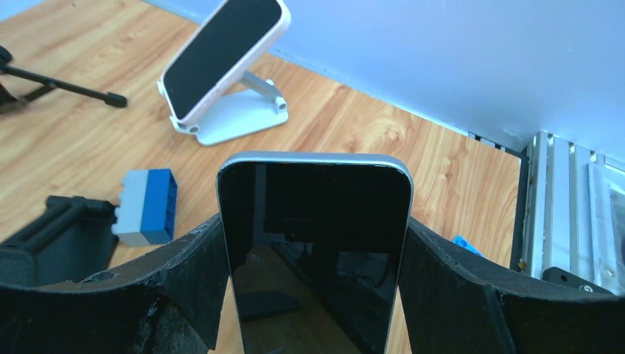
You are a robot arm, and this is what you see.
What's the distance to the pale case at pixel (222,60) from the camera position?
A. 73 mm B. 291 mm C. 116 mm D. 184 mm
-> B
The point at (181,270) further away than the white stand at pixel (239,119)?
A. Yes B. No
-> B
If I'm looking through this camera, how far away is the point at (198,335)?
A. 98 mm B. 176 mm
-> A
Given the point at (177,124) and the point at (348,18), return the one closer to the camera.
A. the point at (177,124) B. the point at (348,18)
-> A
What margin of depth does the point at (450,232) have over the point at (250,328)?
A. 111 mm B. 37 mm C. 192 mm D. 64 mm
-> C
